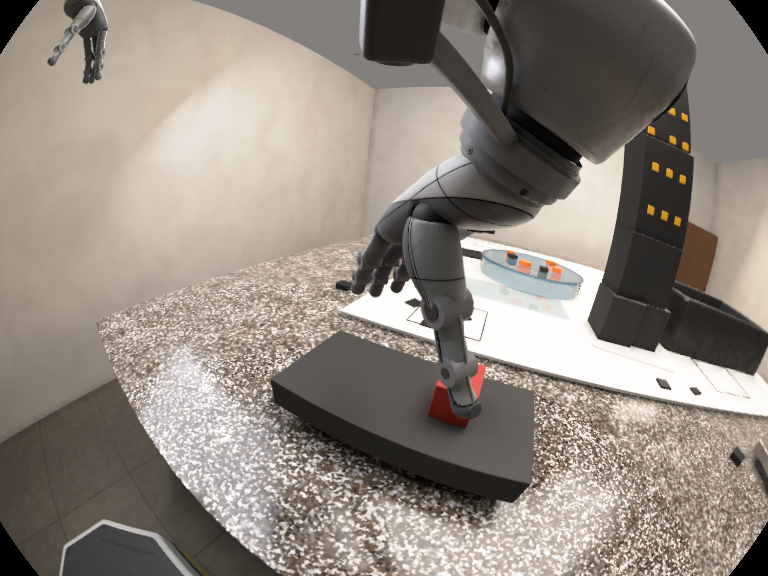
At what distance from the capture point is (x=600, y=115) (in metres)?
0.06

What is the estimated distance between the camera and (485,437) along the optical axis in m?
0.28

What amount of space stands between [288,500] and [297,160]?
2.44 meters

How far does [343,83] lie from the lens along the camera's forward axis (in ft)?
7.49

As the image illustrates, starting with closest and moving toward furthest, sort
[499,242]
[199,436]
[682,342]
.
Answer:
[199,436], [682,342], [499,242]

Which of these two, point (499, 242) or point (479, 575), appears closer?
point (479, 575)

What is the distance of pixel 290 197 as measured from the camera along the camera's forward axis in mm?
2204

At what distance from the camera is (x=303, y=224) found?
245.9 centimetres

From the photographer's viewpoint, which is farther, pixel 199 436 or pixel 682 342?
pixel 682 342

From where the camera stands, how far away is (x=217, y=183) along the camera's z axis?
151.7cm

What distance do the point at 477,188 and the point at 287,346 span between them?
1.780 ft

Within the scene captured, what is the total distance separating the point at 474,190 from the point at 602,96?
0.07 metres

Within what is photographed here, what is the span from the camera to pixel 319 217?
264.7cm

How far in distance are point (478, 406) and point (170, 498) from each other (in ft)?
4.12

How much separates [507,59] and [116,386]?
2.02 m

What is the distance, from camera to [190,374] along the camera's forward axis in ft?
1.35

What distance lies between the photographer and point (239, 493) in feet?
0.77

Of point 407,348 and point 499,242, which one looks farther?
point 499,242

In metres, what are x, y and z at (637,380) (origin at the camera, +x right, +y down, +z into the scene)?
(0.660, 0.241, 0.455)

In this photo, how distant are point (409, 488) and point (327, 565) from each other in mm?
147

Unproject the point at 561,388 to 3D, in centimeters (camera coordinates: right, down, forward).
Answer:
(39.0, 22.1, 47.8)

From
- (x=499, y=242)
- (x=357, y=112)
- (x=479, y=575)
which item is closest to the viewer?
(x=479, y=575)

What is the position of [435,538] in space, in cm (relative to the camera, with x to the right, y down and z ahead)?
(5.9, 28.8, 21.3)
